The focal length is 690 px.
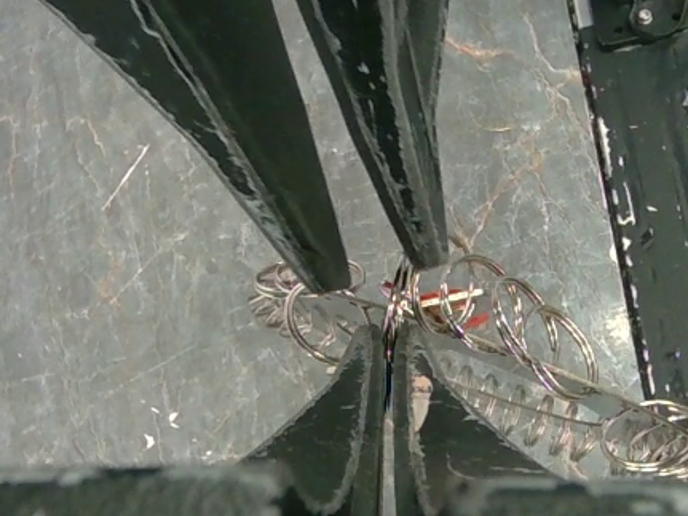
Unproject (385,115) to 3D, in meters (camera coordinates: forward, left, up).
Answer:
(0.103, -0.006, 0.021)

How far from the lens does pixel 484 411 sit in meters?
0.438

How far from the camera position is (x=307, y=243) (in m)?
0.120

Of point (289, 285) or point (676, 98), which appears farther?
point (289, 285)

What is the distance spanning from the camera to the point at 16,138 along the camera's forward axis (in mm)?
684

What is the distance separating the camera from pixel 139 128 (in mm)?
629

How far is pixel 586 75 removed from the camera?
486 millimetres

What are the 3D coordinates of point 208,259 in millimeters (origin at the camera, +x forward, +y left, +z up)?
(556, 106, -1)

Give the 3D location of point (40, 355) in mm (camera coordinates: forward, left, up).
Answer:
(586, 247, -80)

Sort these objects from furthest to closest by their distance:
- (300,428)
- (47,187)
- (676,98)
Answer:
(47,187) > (676,98) > (300,428)

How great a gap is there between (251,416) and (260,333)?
6.0 cm

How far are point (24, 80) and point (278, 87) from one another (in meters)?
0.673

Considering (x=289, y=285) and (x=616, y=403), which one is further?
(x=289, y=285)

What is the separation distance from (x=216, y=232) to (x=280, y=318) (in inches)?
3.86

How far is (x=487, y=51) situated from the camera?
20.58 inches

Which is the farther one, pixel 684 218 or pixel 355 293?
pixel 355 293

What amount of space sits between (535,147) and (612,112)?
0.058 m

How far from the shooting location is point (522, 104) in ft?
1.632

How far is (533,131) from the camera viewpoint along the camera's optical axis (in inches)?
19.16

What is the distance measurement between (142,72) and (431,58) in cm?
5.0

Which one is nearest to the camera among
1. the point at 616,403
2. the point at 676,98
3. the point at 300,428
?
the point at 300,428

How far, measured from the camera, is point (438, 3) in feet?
0.394

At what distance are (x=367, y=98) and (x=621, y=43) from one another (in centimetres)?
44.5
